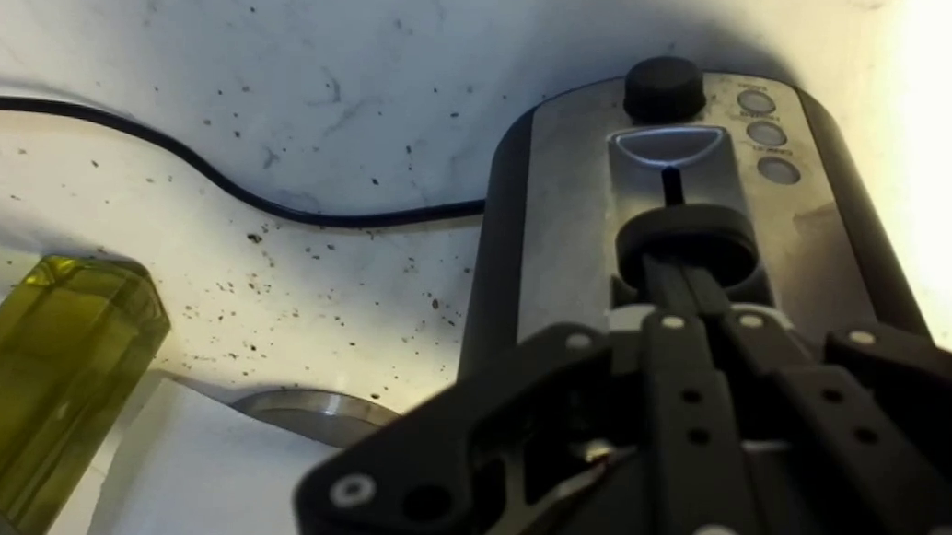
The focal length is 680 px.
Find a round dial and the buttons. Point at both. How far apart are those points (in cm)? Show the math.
Round dial: pixel (665, 87), depth ≈ 23.2 cm
Buttons: pixel (767, 133), depth ≈ 23.1 cm
Gap in the image plane ≈ 3.8 cm
Depth gap = 23.2 - 23.1 = 0.1 cm
Straight-line distance = √(gap in the image plane² + depth gap²) = √(3.8² + 0.1²) = 3.8 cm
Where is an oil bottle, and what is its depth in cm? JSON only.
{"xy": [63, 383], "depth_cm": 31.9}
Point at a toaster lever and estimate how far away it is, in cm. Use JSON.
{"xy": [690, 217], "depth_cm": 18.1}
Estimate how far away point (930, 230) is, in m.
0.330
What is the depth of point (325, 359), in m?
0.416
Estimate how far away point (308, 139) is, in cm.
31.0
